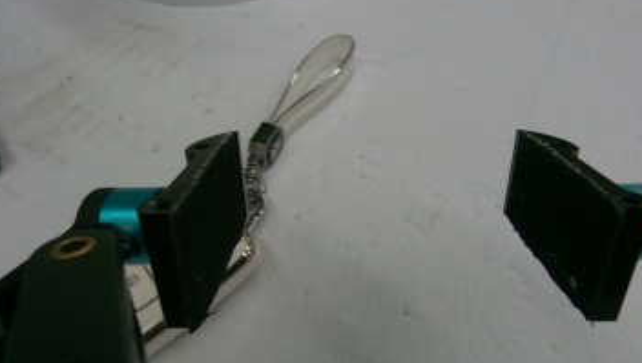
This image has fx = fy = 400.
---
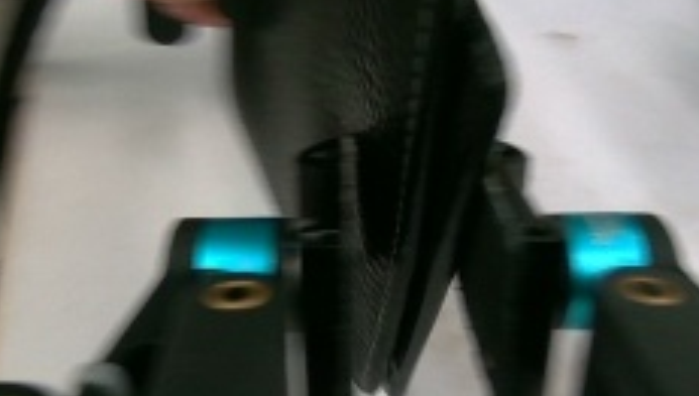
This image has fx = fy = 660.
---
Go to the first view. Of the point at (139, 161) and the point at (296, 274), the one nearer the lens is the point at (296, 274).
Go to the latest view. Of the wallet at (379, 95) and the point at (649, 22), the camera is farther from the point at (649, 22).
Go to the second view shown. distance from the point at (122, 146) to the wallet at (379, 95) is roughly 22.3 centimeters
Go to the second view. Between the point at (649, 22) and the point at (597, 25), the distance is 2.3 centimeters.
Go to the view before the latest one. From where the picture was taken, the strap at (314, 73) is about 20.3 centimeters away.
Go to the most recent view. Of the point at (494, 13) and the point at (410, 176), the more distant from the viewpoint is the point at (494, 13).
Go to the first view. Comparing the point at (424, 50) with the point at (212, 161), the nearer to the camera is the point at (212, 161).
